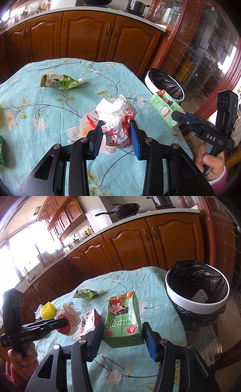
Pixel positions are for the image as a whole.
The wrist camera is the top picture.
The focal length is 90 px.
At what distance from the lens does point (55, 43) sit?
24.47 inches

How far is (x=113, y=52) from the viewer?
803 millimetres

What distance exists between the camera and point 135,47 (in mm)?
785

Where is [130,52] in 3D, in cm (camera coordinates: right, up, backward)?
(13.6, 45.2, -82.4)

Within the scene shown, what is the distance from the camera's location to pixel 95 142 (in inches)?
2.90

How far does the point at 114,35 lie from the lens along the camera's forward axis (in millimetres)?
675

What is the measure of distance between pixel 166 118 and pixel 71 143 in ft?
0.658

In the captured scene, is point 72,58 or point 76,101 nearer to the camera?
point 76,101

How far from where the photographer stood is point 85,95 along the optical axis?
251 millimetres

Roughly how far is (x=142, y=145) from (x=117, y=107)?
5.7 cm

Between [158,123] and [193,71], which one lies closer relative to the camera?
[158,123]

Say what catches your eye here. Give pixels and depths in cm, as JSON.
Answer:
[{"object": "floral tablecloth", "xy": [45, 105], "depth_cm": 19.2}, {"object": "crumpled wrapper", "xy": [117, 120], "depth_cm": 10.3}]

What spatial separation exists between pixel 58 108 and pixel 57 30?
0.804 meters

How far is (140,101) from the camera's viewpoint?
287 mm

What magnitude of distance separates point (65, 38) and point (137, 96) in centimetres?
81.0

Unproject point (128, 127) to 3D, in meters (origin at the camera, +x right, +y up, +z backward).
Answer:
(0.015, -0.034, -0.106)

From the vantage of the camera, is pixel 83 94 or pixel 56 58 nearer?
pixel 83 94

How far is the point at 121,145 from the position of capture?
0.105 m
